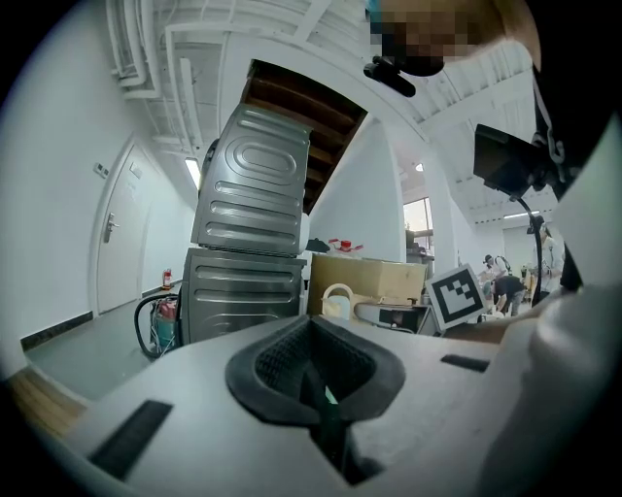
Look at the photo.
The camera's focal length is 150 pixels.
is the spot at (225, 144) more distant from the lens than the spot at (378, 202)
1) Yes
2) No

2)

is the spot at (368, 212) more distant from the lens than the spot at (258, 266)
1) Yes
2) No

1)

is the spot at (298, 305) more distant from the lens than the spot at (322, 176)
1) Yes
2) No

2)

